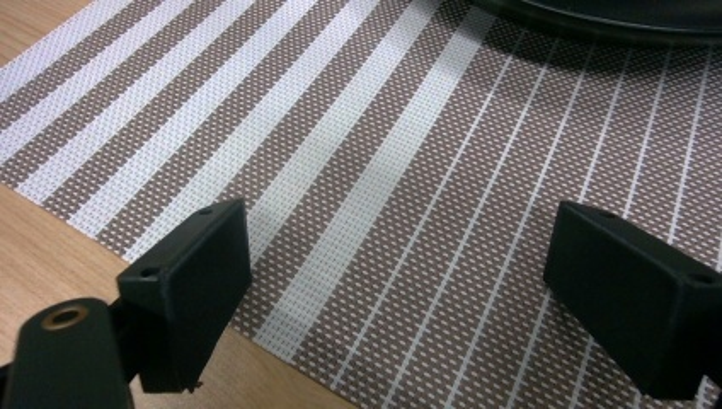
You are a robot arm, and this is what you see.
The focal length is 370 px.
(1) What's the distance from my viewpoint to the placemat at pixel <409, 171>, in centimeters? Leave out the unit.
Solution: 12
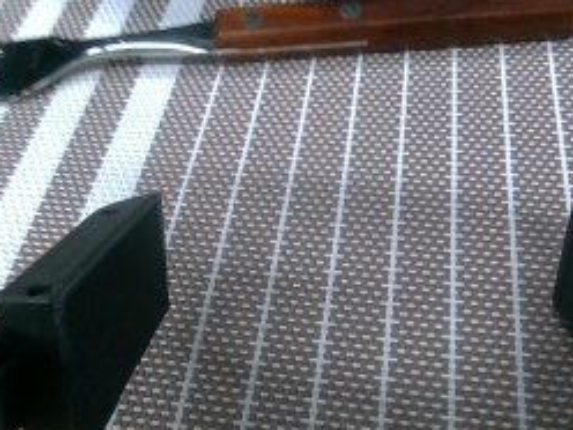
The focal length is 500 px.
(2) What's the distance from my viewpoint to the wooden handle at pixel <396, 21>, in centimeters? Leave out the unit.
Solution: 13
